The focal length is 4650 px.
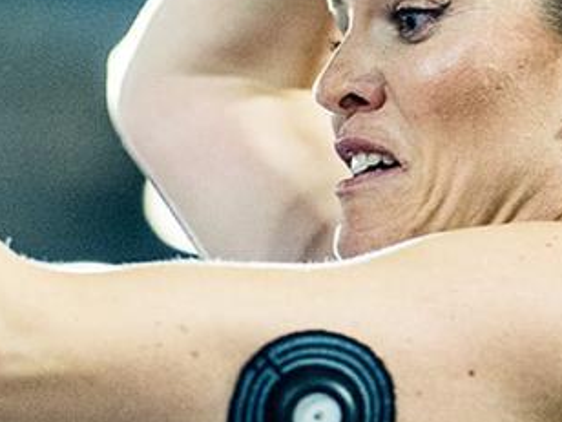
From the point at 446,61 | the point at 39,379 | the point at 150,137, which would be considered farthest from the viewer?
the point at 150,137

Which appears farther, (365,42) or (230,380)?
(365,42)

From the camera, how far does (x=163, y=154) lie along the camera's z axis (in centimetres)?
506

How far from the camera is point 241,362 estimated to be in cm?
333

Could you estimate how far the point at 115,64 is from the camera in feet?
17.5

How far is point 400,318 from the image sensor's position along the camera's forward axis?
3423 millimetres

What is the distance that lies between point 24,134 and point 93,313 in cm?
694

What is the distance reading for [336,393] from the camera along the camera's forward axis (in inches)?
132

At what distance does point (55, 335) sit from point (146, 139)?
187 cm

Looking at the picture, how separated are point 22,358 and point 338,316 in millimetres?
277

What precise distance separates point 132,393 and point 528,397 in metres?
0.36

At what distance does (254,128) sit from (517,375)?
1.52 meters

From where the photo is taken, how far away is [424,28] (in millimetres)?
4078

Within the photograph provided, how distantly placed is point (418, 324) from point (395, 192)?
2.23 feet

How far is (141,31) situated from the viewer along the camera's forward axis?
5245 millimetres

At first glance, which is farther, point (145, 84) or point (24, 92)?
point (24, 92)

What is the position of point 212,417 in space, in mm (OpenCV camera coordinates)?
(-49, 147, 3309)

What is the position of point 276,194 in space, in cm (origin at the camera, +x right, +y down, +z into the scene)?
(0, -2, 488)

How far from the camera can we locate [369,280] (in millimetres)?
3465

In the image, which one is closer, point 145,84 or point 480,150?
point 480,150

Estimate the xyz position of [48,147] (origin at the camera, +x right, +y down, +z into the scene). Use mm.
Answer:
(-515, -141, 10285)

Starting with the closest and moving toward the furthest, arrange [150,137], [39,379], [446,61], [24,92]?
[39,379] → [446,61] → [150,137] → [24,92]

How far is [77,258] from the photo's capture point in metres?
10.3
